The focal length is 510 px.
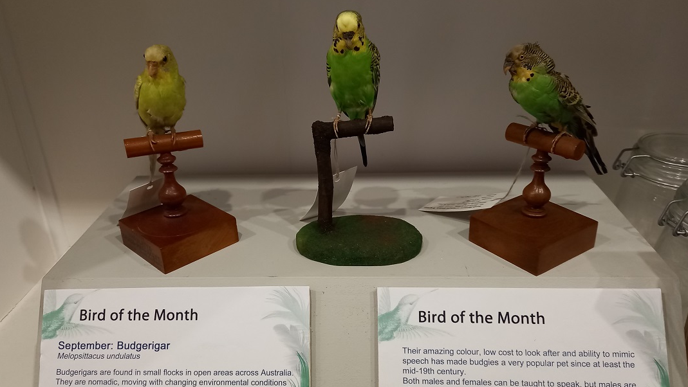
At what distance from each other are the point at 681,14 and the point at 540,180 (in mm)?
464

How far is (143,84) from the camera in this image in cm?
75

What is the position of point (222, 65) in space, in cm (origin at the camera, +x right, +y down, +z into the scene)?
(-24, -25, 100)

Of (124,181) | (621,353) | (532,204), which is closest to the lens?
(621,353)

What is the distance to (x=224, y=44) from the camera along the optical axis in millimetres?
983

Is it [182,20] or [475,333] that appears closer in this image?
[475,333]

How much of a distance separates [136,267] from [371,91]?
447mm

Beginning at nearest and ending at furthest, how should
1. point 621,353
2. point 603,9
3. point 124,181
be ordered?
1. point 621,353
2. point 603,9
3. point 124,181

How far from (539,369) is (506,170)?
52 centimetres

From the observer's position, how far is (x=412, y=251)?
0.78 metres

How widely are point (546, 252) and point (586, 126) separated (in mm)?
201

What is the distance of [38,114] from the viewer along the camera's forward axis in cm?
104

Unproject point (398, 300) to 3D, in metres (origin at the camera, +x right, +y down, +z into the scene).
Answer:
(0.07, 0.15, 0.71)

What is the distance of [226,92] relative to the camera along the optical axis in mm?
1025

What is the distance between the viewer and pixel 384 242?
2.57 ft

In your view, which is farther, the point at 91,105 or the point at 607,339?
the point at 91,105

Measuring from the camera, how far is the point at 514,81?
0.73m

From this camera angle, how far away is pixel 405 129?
1.06 m

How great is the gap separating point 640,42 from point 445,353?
0.71 m

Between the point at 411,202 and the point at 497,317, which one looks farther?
the point at 411,202

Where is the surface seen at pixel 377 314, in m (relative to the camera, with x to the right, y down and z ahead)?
(0.05, 0.17, 0.71)

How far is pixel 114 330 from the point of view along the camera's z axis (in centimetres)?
70

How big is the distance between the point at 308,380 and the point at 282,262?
0.59 ft
